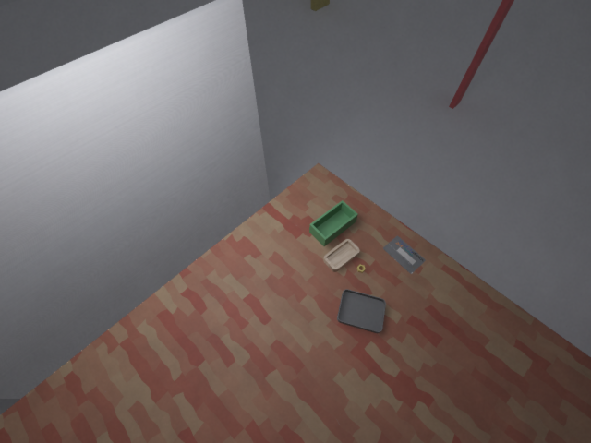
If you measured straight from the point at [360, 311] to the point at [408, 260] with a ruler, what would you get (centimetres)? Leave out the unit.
17.1

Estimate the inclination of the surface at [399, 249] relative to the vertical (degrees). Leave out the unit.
90

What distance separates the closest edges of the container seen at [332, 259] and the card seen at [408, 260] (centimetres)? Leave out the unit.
6.1

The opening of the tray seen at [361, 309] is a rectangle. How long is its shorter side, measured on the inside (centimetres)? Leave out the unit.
6.8

